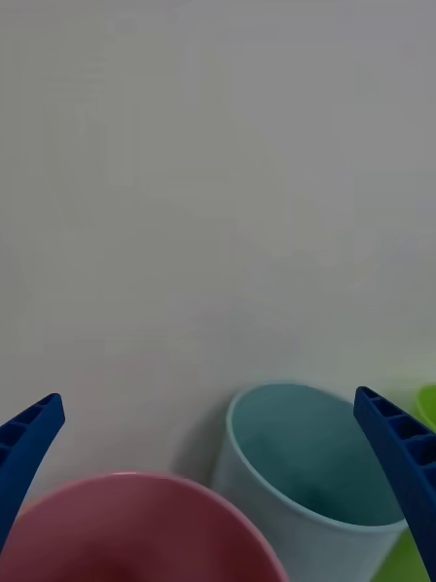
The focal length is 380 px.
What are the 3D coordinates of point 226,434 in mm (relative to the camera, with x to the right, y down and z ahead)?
(7, 116, 307)

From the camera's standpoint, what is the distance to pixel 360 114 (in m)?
0.31

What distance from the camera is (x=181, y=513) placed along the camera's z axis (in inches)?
9.82

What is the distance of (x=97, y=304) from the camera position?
29.7cm

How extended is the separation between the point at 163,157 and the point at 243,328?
16.2cm

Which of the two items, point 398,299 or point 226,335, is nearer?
point 226,335

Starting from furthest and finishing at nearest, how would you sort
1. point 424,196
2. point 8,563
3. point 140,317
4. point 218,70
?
point 424,196, point 140,317, point 218,70, point 8,563

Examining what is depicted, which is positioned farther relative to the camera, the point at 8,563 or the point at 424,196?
the point at 424,196

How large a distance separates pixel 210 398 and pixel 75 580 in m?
0.17

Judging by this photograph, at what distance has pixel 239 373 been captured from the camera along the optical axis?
1.205 feet

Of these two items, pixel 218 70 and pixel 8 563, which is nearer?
pixel 8 563

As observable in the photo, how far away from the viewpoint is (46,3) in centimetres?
22.9

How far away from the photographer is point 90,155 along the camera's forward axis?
0.26 m

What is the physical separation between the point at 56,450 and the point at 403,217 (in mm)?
383

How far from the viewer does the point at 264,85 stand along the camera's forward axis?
281 millimetres

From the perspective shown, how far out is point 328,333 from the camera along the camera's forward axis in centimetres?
38.6

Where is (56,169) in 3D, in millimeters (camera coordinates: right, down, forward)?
(-109, -82, 257)

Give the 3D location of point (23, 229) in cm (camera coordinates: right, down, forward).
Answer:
(-13.5, -4.3, 26.3)

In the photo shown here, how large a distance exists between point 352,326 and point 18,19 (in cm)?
36.7

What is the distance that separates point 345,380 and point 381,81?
11.51 inches

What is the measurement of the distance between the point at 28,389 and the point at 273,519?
0.698 ft

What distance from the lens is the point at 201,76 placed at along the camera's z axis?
26.6 centimetres

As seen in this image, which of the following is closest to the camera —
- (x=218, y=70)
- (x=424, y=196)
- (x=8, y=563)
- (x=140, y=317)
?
(x=8, y=563)
